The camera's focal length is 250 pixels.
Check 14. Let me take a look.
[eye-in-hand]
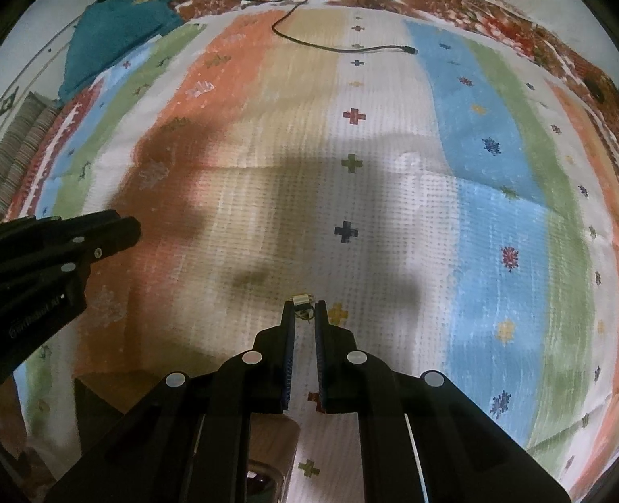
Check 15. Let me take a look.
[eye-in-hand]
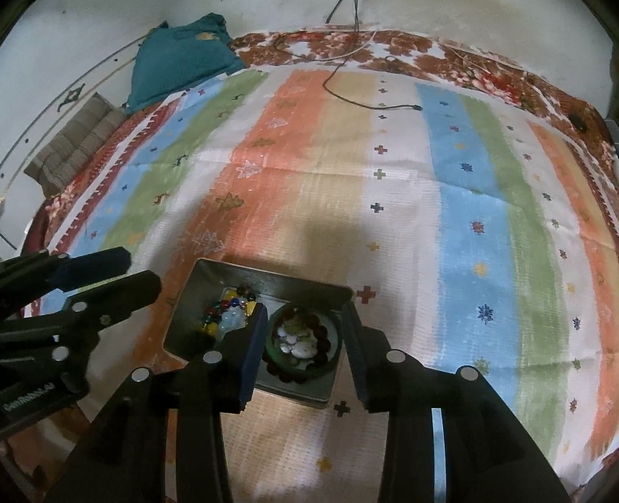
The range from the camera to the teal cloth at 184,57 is 54.7 cm.
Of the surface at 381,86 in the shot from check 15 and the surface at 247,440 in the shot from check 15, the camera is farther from the surface at 381,86 in the shot from check 15.
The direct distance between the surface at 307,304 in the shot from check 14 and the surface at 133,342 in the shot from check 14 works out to 14.9 cm.
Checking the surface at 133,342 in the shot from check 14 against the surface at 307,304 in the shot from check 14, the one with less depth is the surface at 307,304 in the shot from check 14.
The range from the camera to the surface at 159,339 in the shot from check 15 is 21.8 cm.
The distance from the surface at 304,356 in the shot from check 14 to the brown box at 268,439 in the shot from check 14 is 6.3 cm.
